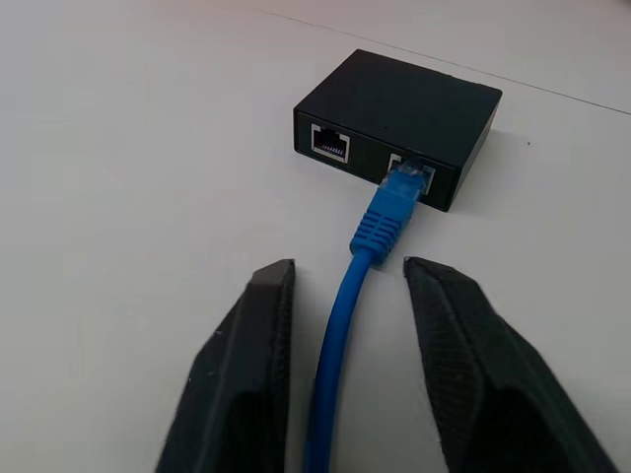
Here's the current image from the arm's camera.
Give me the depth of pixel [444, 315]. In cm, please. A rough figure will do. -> 7
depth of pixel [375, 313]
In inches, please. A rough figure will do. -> 4
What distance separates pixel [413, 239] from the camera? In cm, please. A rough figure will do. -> 12
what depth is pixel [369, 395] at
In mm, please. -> 90
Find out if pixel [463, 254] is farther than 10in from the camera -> no
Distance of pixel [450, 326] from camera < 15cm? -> yes
